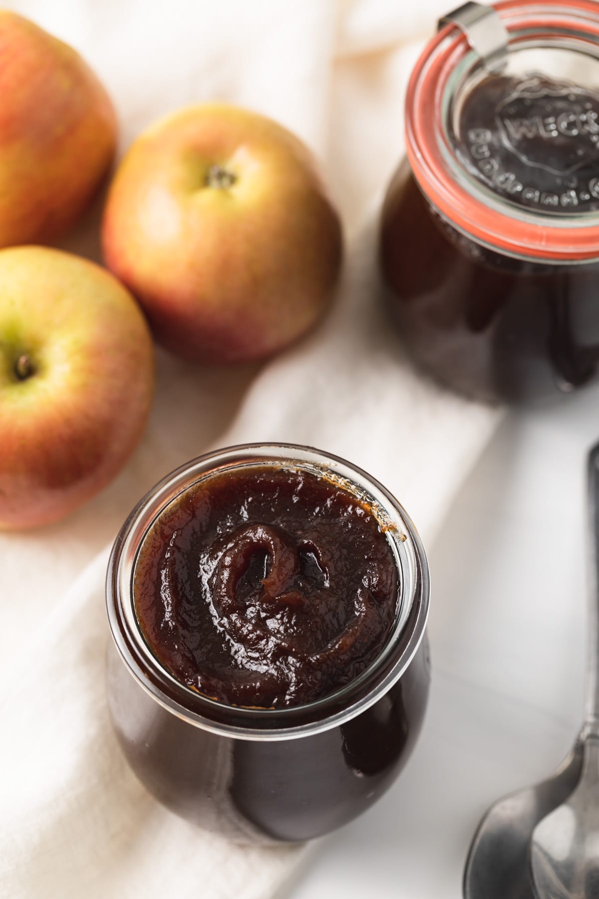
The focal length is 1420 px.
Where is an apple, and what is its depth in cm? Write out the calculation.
Position in the image: (223, 233)
Edges: (174, 115), (271, 352)
Apparent size = √((271 − 174)² + (352 − 115)²) = 256 px
True size ≈ 8.0 cm
Depth = focal length × true size / apparent size = 1420 × 8.0 / 256 = 44.4 cm
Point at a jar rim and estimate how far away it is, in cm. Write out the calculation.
Position in the image: (292, 715)
Edges: (109, 605), (427, 600)
Apparent size = √((427 − 109)² + (605 − 600)²) = 318 px
True size ≈ 7.4 cm
Depth = focal length × true size / apparent size = 1420 × 7.4 / 318 = 33.0 cm
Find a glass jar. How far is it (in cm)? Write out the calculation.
Position in the image: (268, 743)
Edges: (250, 840), (301, 447)
Apparent size = √((301 − 250)² + (840 − 447)²) = 396 px
True size ≈ 9.6 cm
Depth = focal length × true size / apparent size = 1420 × 9.6 / 396 = 34.4 cm
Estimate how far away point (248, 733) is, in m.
0.320
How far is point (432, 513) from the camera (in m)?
0.435
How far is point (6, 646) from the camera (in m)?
0.421
